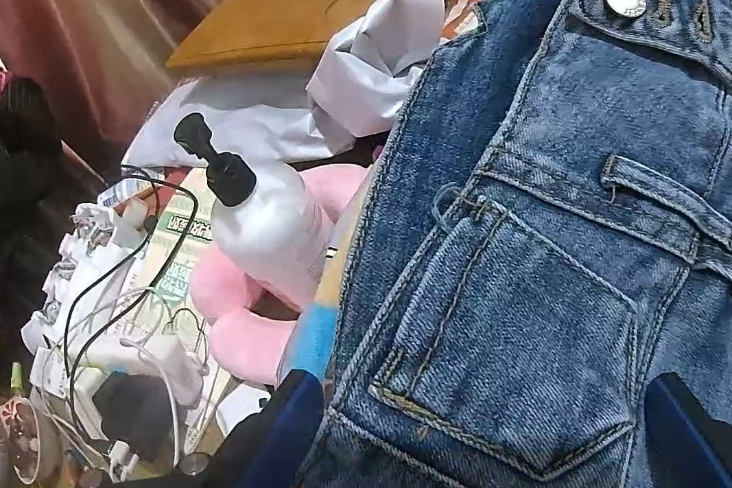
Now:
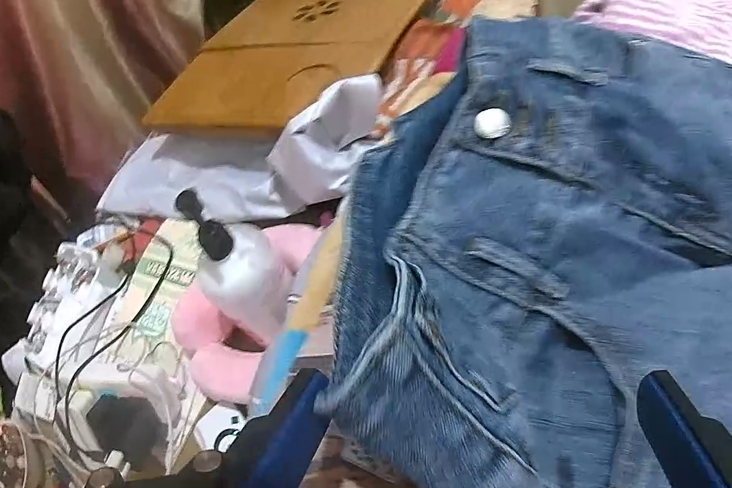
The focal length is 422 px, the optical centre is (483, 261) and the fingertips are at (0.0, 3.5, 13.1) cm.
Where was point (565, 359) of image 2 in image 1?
out of view
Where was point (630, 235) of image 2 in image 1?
out of view
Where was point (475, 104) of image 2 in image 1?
out of view
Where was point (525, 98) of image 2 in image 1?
out of view
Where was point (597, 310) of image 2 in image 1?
out of view
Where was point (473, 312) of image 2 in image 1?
[605, 274]
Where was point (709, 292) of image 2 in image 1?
out of view
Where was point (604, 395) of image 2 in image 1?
out of view
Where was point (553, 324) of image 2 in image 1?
[726, 291]
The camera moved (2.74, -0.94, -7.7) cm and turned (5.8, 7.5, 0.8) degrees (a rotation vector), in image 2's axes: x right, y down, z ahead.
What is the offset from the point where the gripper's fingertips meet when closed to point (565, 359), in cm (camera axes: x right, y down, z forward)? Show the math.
Match in image 1: out of view, so can't triangulate
Estimated depth ≈ 19.5 cm
Right of the camera = (x − centre x) × depth / focal length = (565 − 483) × 19.5 / 422 = 3.8 cm
Down from the camera = (y − centre y) × depth / focal length = (359 − 261) × 19.5 / 422 = 4.5 cm
From the fingertips = (right, down, depth) − fingertips = (3.8, 4.5, 19.5) − (0.0, 3.5, 13.1) = (3.8, 1.0, 6.4) cm
Between the fingers? no
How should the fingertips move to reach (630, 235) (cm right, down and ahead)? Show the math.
Match in image 1: out of view, so can't triangulate
Estimated depth ≈ 22.6 cm
Right of the camera ≈ 8.3 cm
Down from the camera ≈ -1.5 cm
From the fingertips = (right, down, depth) − fingertips = (8.3, -1.5, 22.6) − (0.0, 3.5, 13.1) = (8.3, -5.0, 9.5) cm
Between the fingers? no
